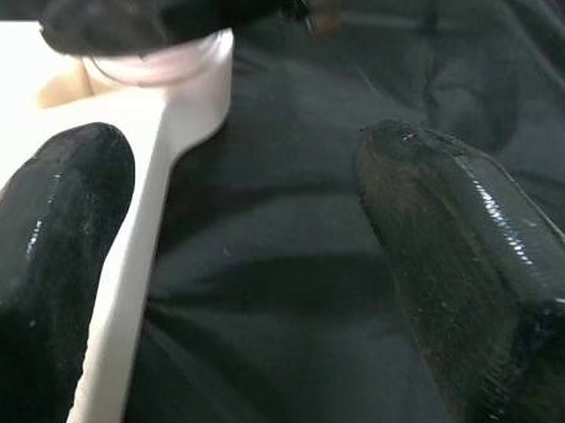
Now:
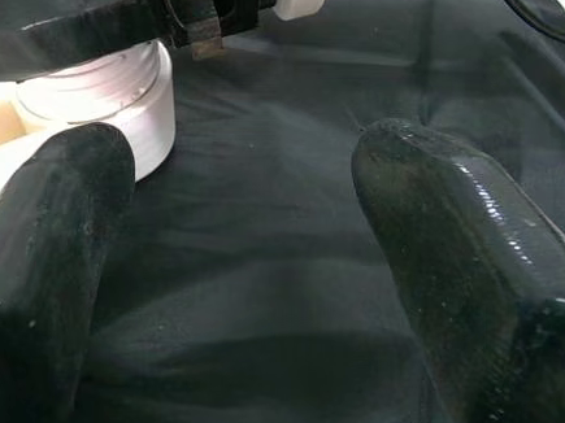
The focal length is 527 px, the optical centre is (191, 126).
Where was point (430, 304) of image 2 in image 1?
on the gripper
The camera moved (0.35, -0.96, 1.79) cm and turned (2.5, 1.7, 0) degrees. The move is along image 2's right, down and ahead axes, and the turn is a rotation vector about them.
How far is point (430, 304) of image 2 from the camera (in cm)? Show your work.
Same point in image 1: it moves with the camera, so can't triangulate
Depth ≈ 7.2 cm
